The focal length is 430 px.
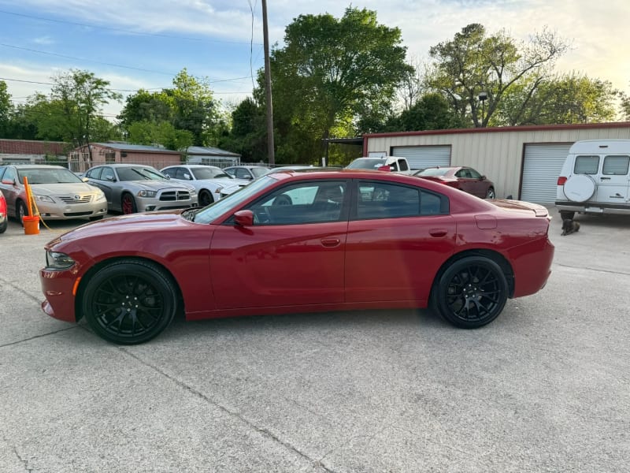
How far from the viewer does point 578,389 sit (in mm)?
3023

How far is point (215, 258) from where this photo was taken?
3650mm

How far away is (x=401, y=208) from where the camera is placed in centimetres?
402

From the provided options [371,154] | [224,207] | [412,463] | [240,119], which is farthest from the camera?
[240,119]

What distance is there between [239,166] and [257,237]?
13.2 meters

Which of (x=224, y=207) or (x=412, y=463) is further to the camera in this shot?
(x=224, y=207)

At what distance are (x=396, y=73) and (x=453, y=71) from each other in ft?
17.5

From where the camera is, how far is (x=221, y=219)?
378 centimetres

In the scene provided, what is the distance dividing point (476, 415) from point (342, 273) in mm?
1574

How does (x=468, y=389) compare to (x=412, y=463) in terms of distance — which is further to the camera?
(x=468, y=389)

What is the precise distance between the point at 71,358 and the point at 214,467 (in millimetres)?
1872

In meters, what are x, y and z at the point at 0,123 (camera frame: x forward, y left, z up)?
(65.25, 47.33, 17.00)

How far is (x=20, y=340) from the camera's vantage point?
148 inches

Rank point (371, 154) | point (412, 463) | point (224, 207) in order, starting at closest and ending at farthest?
point (412, 463) < point (224, 207) < point (371, 154)

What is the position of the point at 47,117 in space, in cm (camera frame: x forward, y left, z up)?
(3931, 2423, 1074)

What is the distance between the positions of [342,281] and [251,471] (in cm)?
192

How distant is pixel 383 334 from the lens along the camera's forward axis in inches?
155

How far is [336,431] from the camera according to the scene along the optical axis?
2518 millimetres

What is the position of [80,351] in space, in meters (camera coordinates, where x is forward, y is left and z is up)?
(3.53, 1.91, -0.94)

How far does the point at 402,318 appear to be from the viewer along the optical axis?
4371mm

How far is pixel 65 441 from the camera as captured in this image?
7.91 feet

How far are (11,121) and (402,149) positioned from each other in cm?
6838

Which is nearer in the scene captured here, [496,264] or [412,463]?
[412,463]
